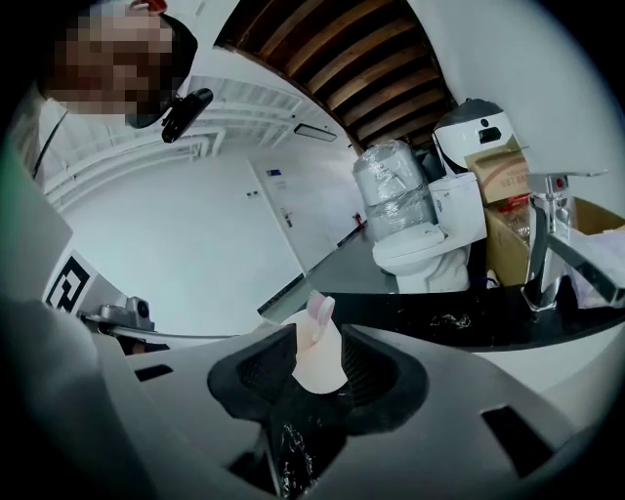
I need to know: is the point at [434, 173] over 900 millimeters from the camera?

yes

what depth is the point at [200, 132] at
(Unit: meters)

That's 1.181 meters.

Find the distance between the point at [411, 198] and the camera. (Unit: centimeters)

Approximately 96.2 centimeters.

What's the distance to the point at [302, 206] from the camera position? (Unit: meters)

Somewhere near 2.661 meters.

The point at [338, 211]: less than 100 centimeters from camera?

no

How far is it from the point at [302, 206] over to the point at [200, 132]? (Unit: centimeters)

Around 192.4 centimeters.

